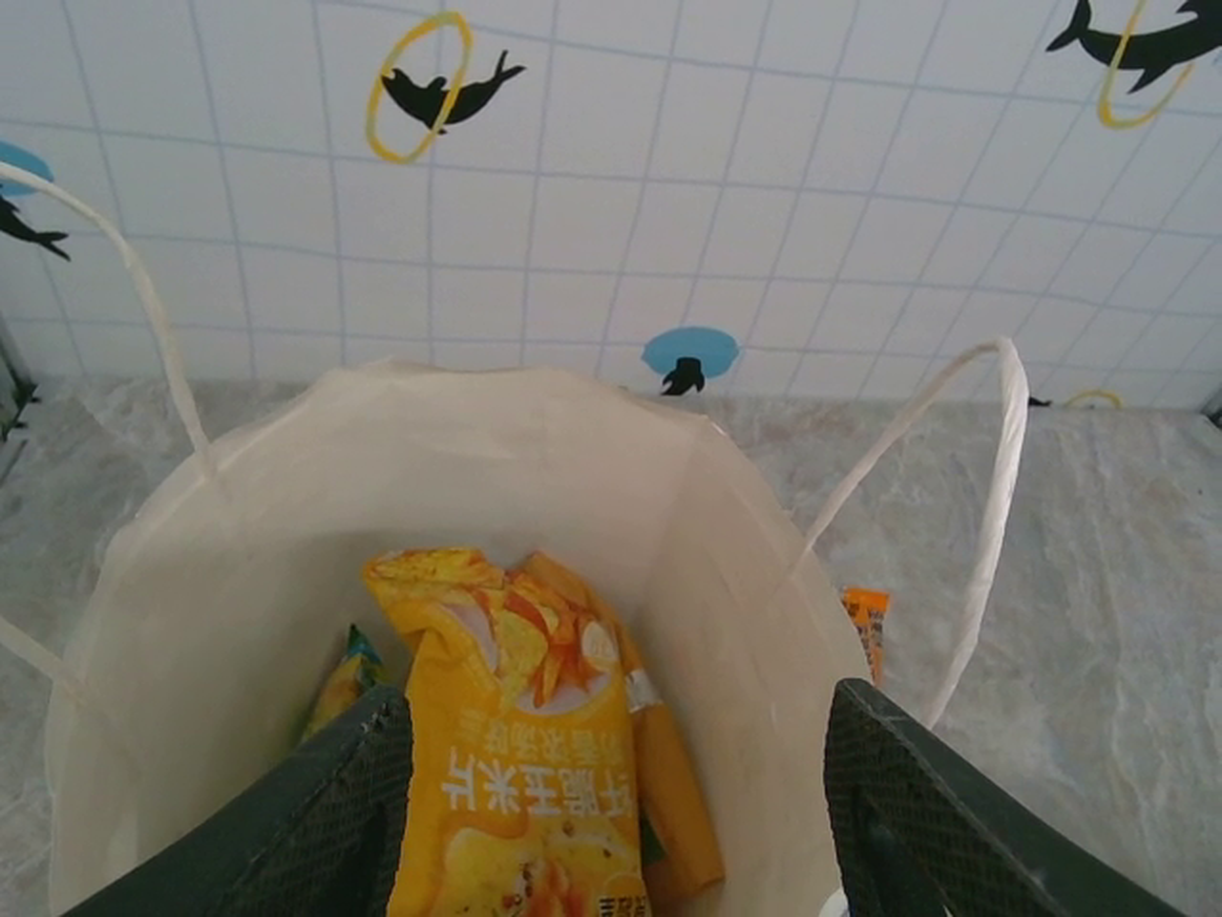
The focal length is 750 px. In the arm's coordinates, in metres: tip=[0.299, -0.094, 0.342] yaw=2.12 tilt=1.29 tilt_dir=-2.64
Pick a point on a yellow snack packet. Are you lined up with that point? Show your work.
Yellow snack packet: pixel (499, 767)
Where the gripper would land if lowered straight down: below the picture
Error right in the picture ≈ -0.013 m
Error up in the picture ≈ 0.057 m
Picture right, in the arm's axes = (cos(yaw), sin(yaw)) = (cos(2.12), sin(2.12)) = (-0.522, 0.853)
Picture up, in the arm's axes = (-sin(yaw), cos(yaw)) = (-0.853, -0.522)
Move = error right · picture right + error up · picture up = -0.013 · (-0.522, 0.853) + 0.057 · (-0.853, -0.522) = (-0.042, -0.041) m
Goal = tip + move = (0.299, -0.094) + (-0.042, -0.041) = (0.257, -0.135) m
Length of the move = √((-0.042)² + (-0.041)²) = 0.059 m
Lined up (within 0.02 m)? 0.059 ≥ 0.02, so no
